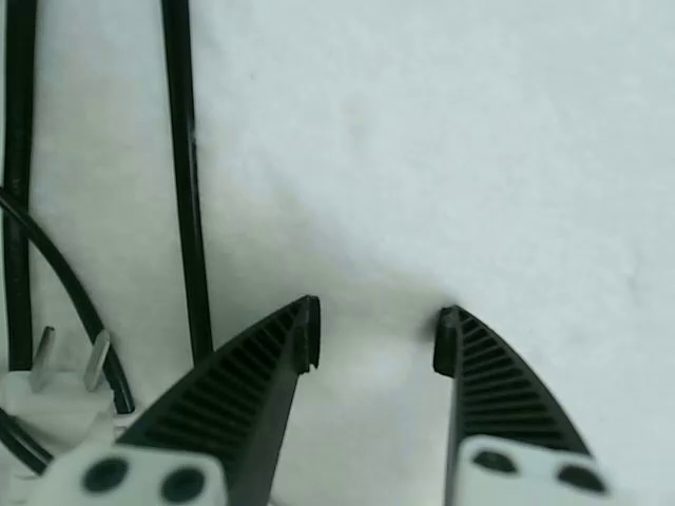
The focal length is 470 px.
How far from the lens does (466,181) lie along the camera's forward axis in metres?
0.131

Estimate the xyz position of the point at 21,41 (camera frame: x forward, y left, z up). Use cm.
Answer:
(11.4, 7.9, 5.1)

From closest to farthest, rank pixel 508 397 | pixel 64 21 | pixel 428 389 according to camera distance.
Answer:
pixel 508 397 → pixel 64 21 → pixel 428 389

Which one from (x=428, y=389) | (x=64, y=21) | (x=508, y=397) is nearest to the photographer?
(x=508, y=397)

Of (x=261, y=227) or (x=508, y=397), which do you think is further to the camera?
(x=261, y=227)

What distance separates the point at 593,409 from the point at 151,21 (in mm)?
171

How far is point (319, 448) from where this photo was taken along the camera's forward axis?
162mm

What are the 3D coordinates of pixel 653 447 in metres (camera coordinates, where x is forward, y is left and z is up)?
(0.161, -0.103, -0.066)

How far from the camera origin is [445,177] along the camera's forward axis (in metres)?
0.131

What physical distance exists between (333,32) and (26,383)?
0.422ft

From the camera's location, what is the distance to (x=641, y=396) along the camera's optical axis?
6.04 inches

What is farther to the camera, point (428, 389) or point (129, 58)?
point (428, 389)

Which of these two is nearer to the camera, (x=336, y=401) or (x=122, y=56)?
(x=122, y=56)

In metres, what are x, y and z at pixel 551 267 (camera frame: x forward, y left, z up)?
(0.139, -0.059, -0.004)

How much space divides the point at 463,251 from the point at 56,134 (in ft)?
0.375

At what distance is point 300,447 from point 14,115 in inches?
5.06

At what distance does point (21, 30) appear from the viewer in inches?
4.45

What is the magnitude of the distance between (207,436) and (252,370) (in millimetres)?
19

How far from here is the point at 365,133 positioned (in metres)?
0.127

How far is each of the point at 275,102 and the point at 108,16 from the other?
1.74 inches

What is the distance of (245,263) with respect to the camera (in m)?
0.140

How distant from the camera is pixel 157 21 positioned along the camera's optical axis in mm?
116

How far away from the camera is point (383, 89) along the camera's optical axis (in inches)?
4.84
